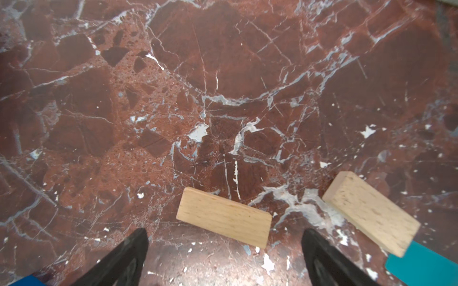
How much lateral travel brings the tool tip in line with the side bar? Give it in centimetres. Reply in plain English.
The lateral shift required before the jaws line up with the side bar is 11.6 cm right.
